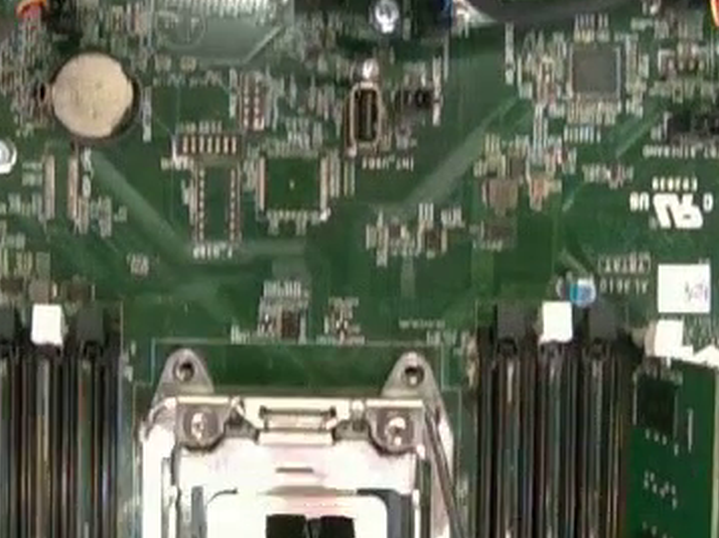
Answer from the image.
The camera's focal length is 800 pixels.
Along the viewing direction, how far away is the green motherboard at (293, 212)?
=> 7.7 in
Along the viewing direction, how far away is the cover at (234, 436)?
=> 7.5 in
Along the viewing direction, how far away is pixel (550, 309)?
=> 7.2 in
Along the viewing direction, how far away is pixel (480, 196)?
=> 7.9 in
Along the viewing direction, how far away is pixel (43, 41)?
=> 7.4 in
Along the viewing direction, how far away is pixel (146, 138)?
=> 7.5 in
